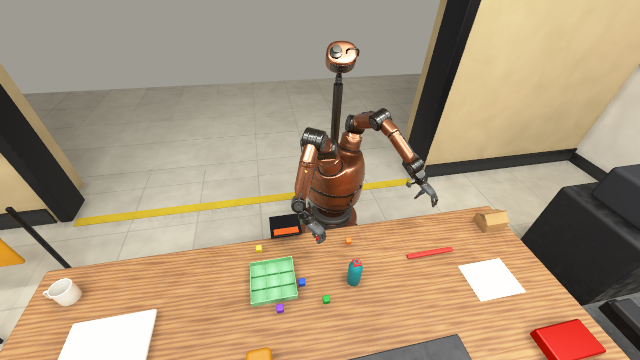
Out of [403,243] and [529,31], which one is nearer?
[403,243]

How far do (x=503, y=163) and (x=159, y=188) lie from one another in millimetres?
3984

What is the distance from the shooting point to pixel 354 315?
1.297m

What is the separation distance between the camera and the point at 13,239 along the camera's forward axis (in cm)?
245.7

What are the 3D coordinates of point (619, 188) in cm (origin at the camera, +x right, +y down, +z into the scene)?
(185.2, 5.3, 172.8)

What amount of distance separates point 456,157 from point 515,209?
79.1 centimetres

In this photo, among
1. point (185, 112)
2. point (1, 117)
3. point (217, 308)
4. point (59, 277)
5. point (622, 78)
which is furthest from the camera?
point (185, 112)

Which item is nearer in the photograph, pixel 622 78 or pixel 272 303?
pixel 272 303

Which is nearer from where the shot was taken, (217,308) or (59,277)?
(217,308)

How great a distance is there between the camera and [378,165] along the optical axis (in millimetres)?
3424

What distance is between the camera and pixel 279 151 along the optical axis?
3.587 meters

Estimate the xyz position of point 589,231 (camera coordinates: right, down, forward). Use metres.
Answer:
(1.783, 0.341, 1.848)

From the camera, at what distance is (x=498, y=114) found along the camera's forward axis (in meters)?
2.897

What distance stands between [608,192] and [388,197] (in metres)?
1.648

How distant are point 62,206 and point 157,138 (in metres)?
1.462

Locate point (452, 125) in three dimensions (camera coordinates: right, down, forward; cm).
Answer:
(135.8, -55.9, 286.4)

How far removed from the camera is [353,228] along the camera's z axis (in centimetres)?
168.9

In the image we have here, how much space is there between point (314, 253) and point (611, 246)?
185.1 centimetres

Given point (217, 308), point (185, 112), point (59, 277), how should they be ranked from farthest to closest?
1. point (185, 112)
2. point (59, 277)
3. point (217, 308)

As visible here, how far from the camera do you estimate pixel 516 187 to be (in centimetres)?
318.6

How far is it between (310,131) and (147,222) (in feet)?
7.338

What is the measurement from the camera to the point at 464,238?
1656 millimetres

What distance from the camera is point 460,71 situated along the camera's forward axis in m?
2.480
